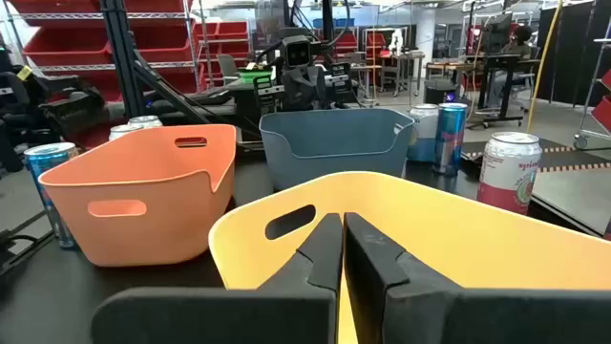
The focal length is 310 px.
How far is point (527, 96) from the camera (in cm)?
454.6
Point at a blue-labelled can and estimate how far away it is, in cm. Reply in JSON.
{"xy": [452, 110], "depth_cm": 59.2}
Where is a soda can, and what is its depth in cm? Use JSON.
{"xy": [512, 152], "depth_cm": 40.4}
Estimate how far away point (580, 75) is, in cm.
367.7
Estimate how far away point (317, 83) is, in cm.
57.0
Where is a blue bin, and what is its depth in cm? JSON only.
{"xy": [323, 142], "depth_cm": 69.9}
